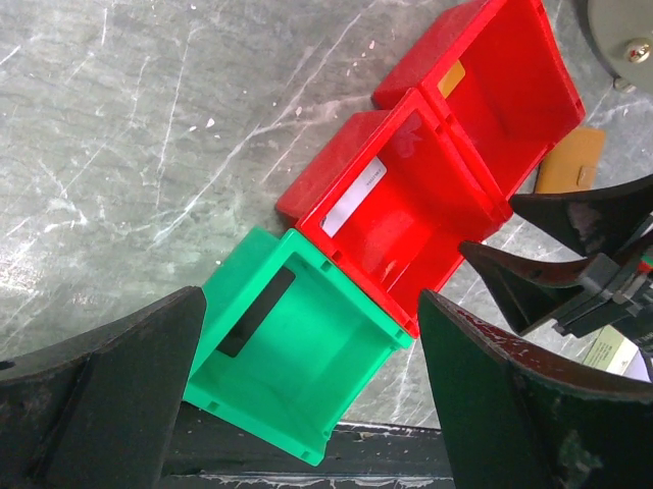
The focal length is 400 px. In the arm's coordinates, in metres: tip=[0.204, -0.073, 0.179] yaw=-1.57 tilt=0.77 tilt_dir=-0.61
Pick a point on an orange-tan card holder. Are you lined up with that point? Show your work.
Orange-tan card holder: at (569, 158)
Spot straight below the gripper: (218, 219)
Gap right in the image ≈ 0.381 m
Gap up in the image ≈ 0.038 m
Image right, in the arm's axes = (cos(yaw), sin(yaw)) = (cos(-1.57), sin(-1.57)) = (0.001, -1.000)
Image up, in the arm's axes = (-sin(yaw), cos(yaw)) = (1.000, 0.001)
Move = gap right · image right + gap up · image up = 0.381 · (0.001, -1.000) + 0.038 · (1.000, 0.001) = (0.038, -0.381) m
Target = tip + move = (0.204, -0.073) + (0.038, -0.381) = (0.242, -0.454) m
Distance to move = √(0.038² + (-0.381)²) = 0.383 m
Lined up (within 0.02 m)? 0.383 ≥ 0.02, so no
